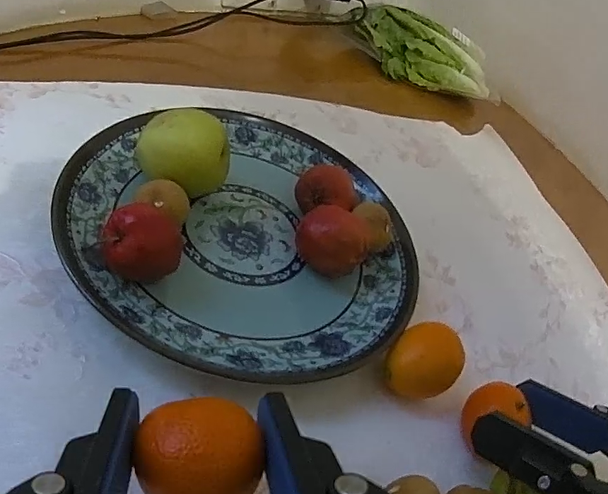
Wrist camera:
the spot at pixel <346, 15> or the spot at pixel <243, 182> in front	The spot at pixel <243, 182>.
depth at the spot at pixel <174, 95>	11.7 inches.
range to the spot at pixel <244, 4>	19.8 inches.
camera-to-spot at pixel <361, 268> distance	8.5 inches.
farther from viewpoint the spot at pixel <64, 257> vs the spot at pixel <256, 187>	The spot at pixel <256, 187>.
